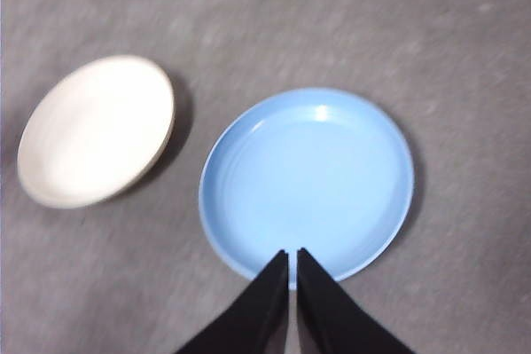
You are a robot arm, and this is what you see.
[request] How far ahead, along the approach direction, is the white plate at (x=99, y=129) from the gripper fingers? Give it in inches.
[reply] 14.1 in along the approach axis.
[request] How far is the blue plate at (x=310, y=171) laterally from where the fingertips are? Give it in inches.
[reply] Just about 0.8 in right.
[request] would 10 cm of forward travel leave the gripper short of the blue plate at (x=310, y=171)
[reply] yep
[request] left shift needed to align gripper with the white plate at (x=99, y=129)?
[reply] yep
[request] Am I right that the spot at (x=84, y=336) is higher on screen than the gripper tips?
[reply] Nope.
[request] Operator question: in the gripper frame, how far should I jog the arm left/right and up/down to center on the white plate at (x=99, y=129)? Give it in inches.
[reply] Shift 9.0 in left and 2.4 in down.
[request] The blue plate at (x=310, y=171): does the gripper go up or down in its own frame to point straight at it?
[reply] It's down in the gripper's frame.
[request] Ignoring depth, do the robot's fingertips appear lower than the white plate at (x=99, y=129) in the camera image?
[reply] Yep.
